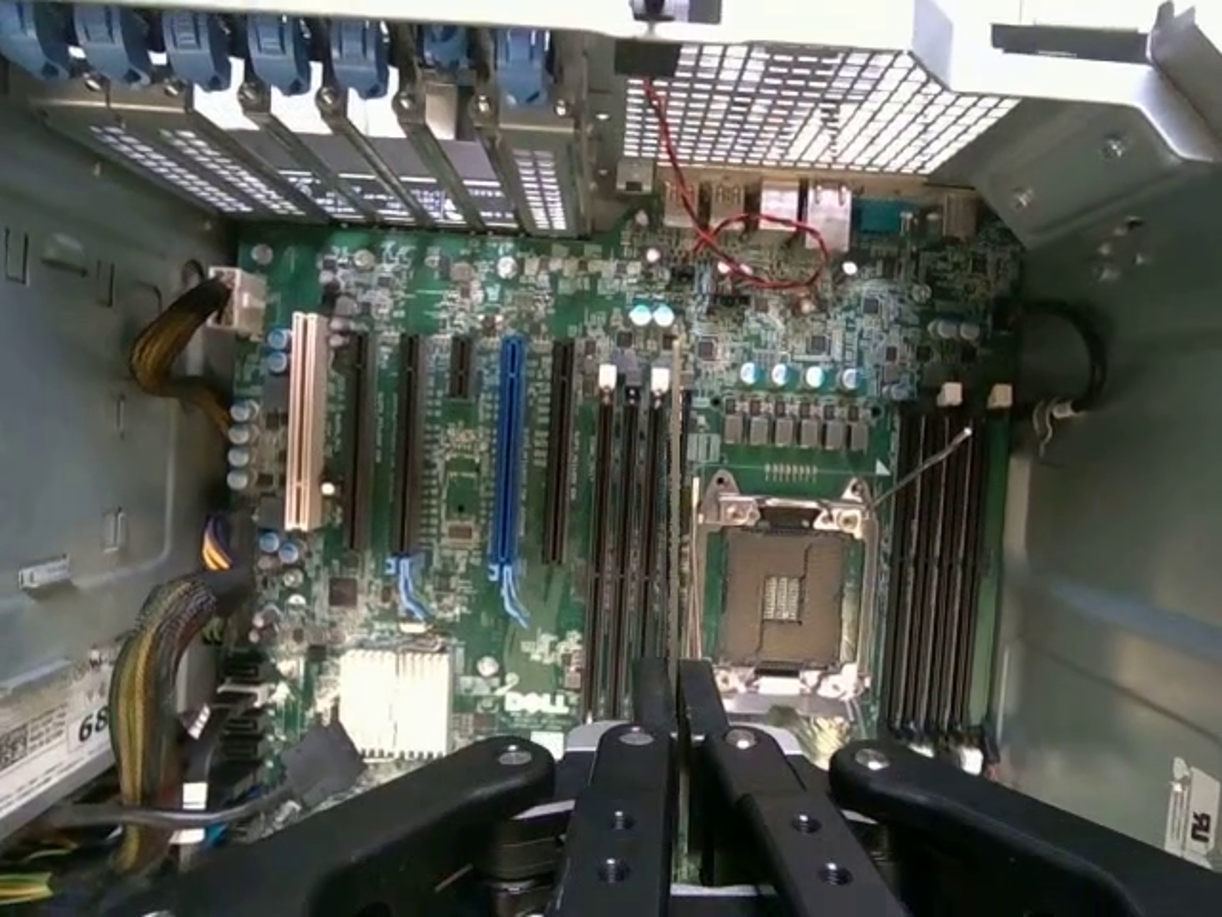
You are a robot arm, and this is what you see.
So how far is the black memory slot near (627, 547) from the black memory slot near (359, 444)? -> 11.5 centimetres
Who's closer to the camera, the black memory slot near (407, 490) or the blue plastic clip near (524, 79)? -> the blue plastic clip
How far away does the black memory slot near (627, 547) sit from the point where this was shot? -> 30.7 centimetres
